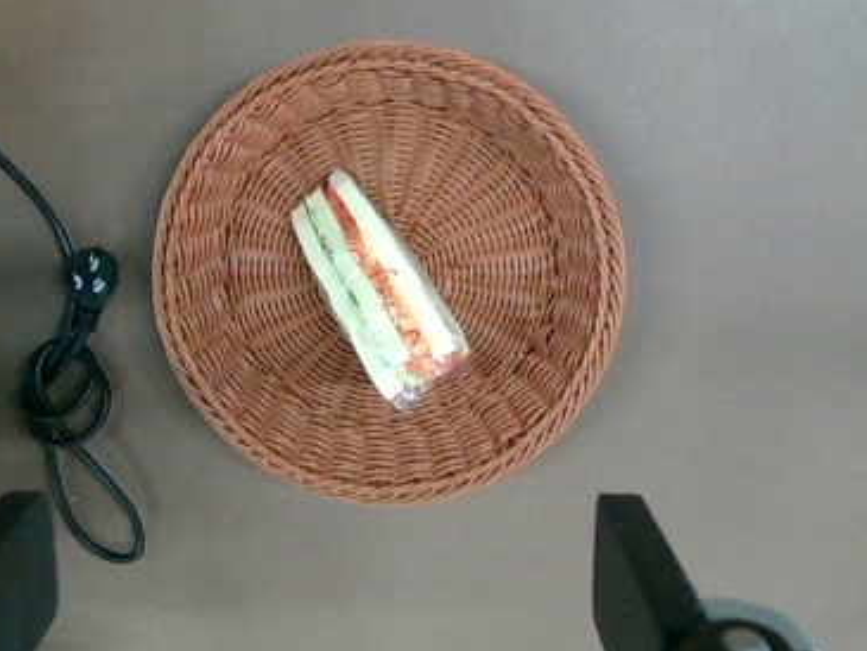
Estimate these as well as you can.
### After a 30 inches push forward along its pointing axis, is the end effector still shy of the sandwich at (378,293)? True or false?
false

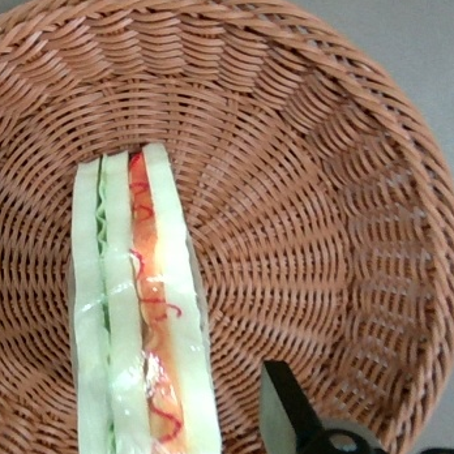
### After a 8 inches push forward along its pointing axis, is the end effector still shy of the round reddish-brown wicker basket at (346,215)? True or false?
false

